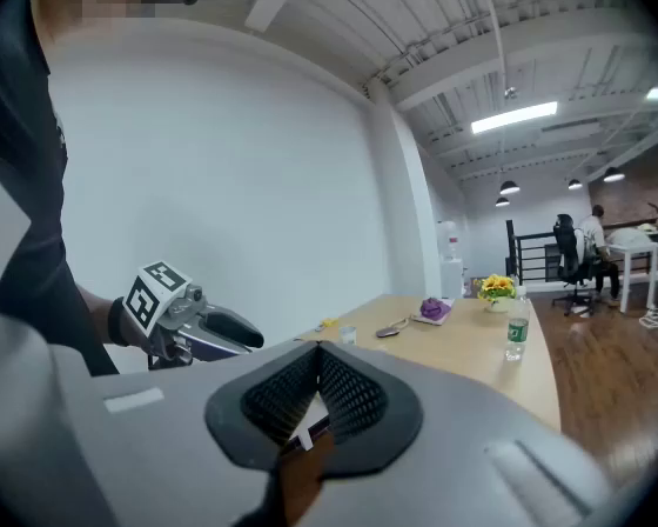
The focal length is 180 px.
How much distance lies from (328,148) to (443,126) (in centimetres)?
260.1

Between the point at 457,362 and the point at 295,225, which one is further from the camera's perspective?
the point at 295,225

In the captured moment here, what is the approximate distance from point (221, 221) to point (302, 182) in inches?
19.82

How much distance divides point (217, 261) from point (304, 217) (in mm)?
506

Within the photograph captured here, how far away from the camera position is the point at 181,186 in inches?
21.93

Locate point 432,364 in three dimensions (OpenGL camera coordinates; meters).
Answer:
(0.342, -0.329, -0.496)

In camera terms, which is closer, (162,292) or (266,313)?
(162,292)

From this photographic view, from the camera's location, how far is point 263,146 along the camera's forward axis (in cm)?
79.9

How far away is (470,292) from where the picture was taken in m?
3.218

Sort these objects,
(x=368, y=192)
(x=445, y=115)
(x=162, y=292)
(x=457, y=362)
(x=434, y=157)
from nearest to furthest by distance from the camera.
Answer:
(x=162, y=292), (x=457, y=362), (x=368, y=192), (x=445, y=115), (x=434, y=157)

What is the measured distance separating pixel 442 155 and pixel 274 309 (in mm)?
3882

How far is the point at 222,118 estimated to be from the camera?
0.648 m

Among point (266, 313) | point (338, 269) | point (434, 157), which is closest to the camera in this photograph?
point (266, 313)

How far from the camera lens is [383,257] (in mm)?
1437

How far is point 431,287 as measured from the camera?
1.527 metres

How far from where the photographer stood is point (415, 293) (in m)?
1.494

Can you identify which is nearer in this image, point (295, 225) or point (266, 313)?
point (266, 313)

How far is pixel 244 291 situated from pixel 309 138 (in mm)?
1002

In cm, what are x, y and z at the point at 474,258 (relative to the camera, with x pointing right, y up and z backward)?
(427.2, 13.1, -444.2)

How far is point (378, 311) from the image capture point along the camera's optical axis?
106.5 centimetres

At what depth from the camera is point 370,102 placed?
1375 millimetres

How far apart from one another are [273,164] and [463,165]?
4.876 meters

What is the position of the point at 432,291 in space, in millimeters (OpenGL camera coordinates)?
(980, -263, -1544)
